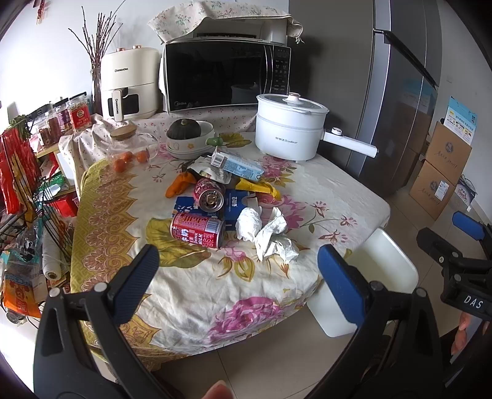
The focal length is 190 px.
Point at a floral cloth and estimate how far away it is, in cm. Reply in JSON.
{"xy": [207, 298], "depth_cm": 24.5}
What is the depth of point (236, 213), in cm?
35.9
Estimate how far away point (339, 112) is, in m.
0.615
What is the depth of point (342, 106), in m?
0.591
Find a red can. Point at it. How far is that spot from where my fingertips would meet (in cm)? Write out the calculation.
Where the fingertips would meet: pixel (237, 242), depth ~ 13.1 cm
Red can: pixel (195, 229), depth ~ 29.6 cm
Forward = object depth - fingertip depth = 29.6 - 13.1 = 16.5 cm
Right of the fingertips ~ -6.8 cm
Down from the fingertips ~ 2.3 cm
Straight-line distance = sqrt(forward**2 + right**2 + down**2) = sqrt(16.5**2 + (-6.8)**2 + 2.3**2) = 18.0 cm
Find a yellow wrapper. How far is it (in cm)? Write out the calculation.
Position in the image: (262, 186)
Opposite edges: (239, 180), (278, 191)
Span in the image = sqrt((278 - 239)**2 + (191 - 180)**2) = 41 px
Physical span ~ 9.0 cm
Distance from the camera = focal length * physical span / span in the image = 190 * 9.0 / 41 = 41.7 cm
